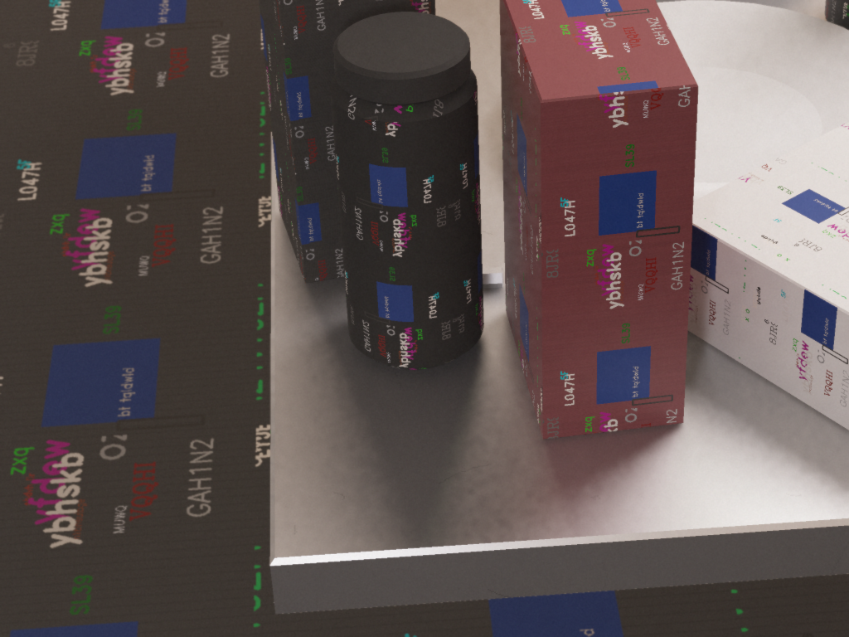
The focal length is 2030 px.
Q1. How far does the camera sit from the point at (594, 112)?
(A) 46.6 inches (B) 29.7 inches (C) 73.3 inches (D) 115.1 inches
A1. B

Q2. Work out how far the point at (384, 99) is from the camera's viewpoint.
(A) 10.1 inches (B) 17.8 inches (C) 31.6 inches
A2. C

Q3. Judging from the image, how far is the box near (597, 210) from the jar near (409, 188)?
(A) 3.4 inches (B) 11.5 inches (C) 5.1 inches (D) 7.7 inches
A3. A

Q4. Find the depth of the point at (147, 164).
(A) 40.0 inches (B) 87.1 inches (C) 18.4 inches
A4. B

Q5. What's the range from the camera to the jar near (409, 188)?
(A) 88.2 inches (B) 32.4 inches (C) 53.5 inches
A5. B

